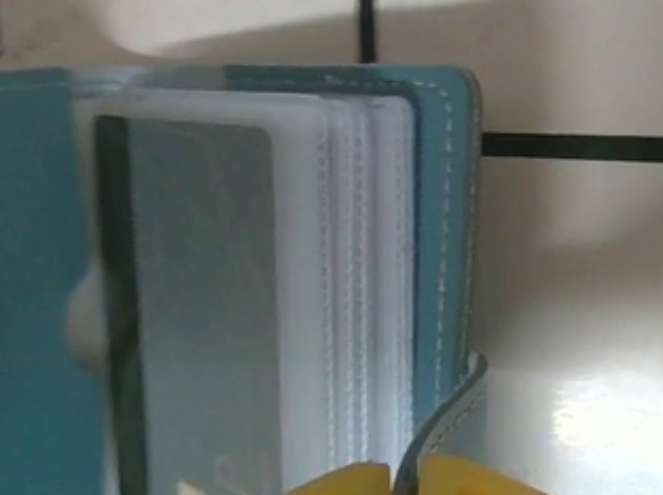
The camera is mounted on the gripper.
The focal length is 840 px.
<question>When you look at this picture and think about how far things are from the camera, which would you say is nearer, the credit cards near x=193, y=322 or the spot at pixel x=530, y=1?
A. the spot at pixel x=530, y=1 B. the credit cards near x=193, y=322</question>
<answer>A. the spot at pixel x=530, y=1</answer>
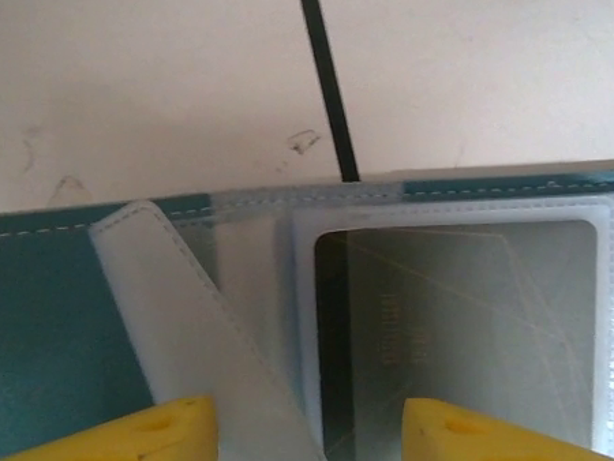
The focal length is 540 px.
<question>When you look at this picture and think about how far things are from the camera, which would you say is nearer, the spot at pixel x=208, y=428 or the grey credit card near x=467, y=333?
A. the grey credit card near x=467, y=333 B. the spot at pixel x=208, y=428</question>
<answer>B. the spot at pixel x=208, y=428</answer>
